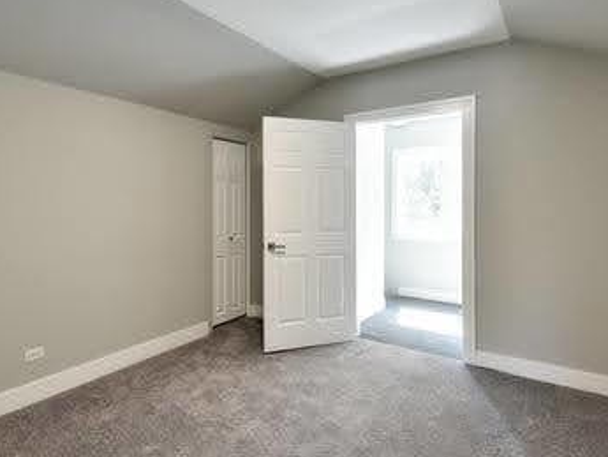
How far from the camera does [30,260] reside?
2461mm

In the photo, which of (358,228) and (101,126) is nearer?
(101,126)

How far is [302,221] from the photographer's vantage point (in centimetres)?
366

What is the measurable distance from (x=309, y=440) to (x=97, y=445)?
1146mm

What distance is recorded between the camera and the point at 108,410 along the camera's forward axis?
2402 millimetres

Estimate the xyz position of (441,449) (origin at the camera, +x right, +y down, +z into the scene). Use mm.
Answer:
(682, 1154, 2262)

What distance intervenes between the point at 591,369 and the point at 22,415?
374 centimetres

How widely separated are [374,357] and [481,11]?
8.53ft

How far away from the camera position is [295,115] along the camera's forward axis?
4150 millimetres

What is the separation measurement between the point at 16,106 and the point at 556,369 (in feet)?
13.3

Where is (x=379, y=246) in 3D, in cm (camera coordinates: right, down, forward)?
(83, 21, 505)

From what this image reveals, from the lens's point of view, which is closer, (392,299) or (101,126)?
(101,126)

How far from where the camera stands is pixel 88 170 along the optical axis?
9.18ft

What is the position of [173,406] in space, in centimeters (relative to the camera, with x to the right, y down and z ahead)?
(-86, 114, 250)

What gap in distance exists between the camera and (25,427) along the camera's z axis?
2152mm

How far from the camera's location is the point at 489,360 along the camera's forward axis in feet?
11.1

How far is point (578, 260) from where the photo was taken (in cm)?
311

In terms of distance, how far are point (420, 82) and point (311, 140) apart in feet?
3.28

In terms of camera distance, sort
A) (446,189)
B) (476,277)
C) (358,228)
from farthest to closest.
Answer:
(446,189) → (358,228) → (476,277)

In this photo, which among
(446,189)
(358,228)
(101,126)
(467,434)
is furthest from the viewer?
(446,189)

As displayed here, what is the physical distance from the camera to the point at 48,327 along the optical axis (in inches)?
101

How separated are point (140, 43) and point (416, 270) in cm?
453
